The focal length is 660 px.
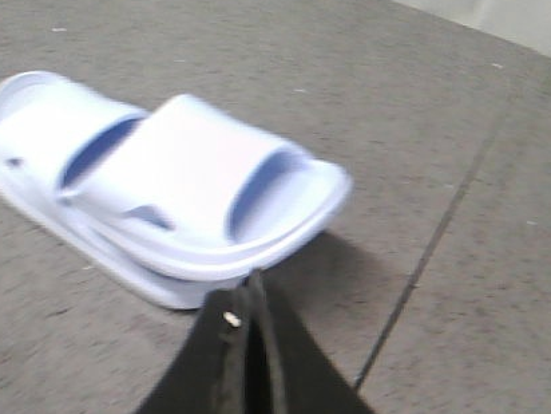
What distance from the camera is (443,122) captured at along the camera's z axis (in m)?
0.555

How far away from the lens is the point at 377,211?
47.8cm

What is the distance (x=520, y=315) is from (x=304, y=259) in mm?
138

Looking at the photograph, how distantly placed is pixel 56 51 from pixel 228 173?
0.961 feet

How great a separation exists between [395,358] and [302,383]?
330 mm

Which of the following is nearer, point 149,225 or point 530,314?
point 149,225

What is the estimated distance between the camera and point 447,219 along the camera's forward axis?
481 mm

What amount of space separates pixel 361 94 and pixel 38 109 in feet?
0.893

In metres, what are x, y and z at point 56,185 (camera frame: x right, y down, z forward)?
(-0.134, -0.013, 0.397)

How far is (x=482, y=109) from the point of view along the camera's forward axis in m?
0.573

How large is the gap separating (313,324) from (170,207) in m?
0.120

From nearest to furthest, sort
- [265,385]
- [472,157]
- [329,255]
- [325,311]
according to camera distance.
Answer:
[265,385]
[325,311]
[329,255]
[472,157]

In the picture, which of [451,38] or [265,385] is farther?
[451,38]

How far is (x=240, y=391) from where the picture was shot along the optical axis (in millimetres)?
88

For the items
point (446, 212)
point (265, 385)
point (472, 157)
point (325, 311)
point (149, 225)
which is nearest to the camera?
point (265, 385)

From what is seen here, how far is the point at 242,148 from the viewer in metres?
0.364

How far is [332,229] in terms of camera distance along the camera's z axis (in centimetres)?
46.1

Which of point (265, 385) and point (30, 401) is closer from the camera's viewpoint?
point (265, 385)

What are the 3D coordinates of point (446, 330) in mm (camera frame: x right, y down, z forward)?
(103, 74, 416)

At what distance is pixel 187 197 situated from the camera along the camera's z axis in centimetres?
34.9

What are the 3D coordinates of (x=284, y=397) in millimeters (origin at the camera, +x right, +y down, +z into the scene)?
(1, 22, 81)

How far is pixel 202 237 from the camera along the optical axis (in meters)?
0.344

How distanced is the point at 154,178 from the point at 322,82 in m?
0.262
